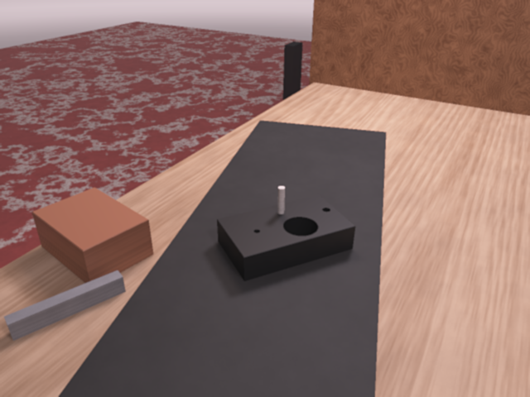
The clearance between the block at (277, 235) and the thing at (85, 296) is 10.8 cm.
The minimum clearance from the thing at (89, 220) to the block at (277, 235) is 7.1 cm.
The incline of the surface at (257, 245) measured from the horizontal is 0 deg.
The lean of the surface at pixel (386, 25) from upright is 0 deg.
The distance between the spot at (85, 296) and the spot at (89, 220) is 8.5 cm.
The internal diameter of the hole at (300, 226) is 3.7 cm.
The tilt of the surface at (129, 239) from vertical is 0 deg.
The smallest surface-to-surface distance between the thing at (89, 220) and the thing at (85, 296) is 1.1 cm.
